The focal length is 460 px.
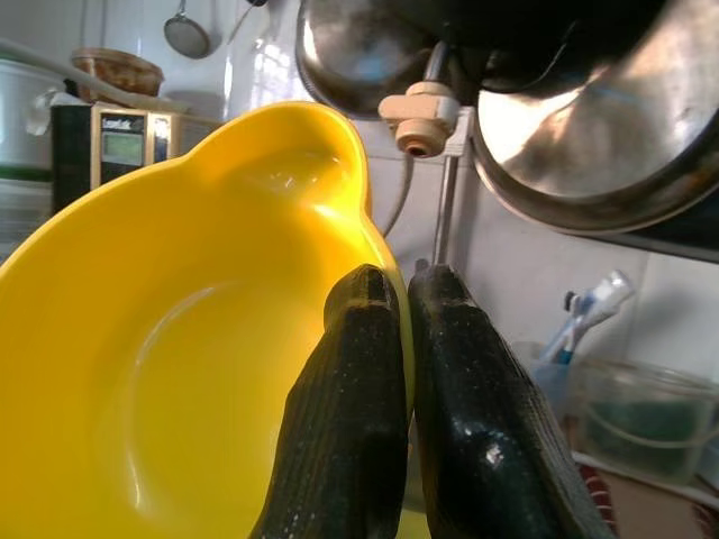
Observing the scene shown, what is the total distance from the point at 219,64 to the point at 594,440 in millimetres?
685

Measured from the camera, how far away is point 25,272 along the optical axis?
0.391 feet

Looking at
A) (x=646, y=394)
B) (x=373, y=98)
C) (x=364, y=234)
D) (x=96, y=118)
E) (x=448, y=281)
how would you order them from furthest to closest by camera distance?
(x=96, y=118)
(x=373, y=98)
(x=646, y=394)
(x=364, y=234)
(x=448, y=281)

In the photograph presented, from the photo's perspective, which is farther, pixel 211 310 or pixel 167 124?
pixel 167 124

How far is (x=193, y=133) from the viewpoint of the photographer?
20.16 inches

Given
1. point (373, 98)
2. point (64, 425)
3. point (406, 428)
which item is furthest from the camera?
point (373, 98)

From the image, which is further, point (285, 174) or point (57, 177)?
point (57, 177)

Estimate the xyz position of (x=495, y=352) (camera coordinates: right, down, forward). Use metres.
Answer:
(0.020, 0.013, 0.065)

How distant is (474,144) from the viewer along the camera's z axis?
515 millimetres

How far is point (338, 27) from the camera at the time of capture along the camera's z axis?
46.8 cm

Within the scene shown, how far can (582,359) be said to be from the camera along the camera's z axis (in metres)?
0.475

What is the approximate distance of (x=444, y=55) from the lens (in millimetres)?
397

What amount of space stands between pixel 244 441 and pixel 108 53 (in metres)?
0.624

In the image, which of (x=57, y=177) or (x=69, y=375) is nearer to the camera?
(x=69, y=375)

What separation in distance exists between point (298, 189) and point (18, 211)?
67.4cm

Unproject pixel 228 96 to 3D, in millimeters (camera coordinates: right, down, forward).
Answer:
(-195, -248, 673)

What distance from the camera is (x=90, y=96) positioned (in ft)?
1.834

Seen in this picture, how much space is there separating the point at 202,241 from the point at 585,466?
44.8 centimetres

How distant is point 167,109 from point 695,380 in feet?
2.330

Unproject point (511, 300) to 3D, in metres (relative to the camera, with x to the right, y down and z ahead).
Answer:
(0.187, 0.047, 0.550)

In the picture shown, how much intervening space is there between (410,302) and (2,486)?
0.371 feet

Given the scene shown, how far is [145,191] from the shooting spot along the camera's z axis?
0.129 metres

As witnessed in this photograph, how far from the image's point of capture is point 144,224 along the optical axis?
135 mm
